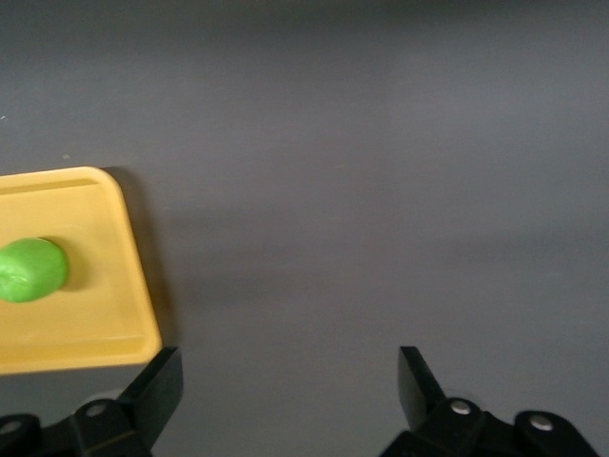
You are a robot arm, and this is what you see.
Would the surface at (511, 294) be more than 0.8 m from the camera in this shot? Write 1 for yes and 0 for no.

0

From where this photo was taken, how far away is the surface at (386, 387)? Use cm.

Roughly 51.1 cm.

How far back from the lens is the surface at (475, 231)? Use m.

The camera is 0.447 m from the surface at (475, 231).

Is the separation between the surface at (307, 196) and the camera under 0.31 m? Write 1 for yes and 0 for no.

0

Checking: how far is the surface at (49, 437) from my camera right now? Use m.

Maybe 0.101 m.

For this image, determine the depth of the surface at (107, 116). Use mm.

I'd say 423 mm.

